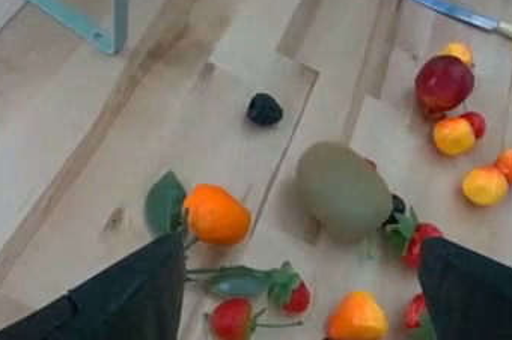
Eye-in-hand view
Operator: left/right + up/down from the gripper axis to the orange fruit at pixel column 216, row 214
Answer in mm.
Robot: Go 37mm to the left and 67mm down.
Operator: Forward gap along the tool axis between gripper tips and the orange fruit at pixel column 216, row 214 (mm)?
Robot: 163mm or so.
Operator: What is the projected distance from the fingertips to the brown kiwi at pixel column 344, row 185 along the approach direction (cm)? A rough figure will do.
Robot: Approx. 20cm.
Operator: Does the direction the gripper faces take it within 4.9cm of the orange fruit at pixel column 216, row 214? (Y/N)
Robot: N
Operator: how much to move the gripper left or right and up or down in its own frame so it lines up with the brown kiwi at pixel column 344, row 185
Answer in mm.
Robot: It's 44mm to the right and 64mm down.
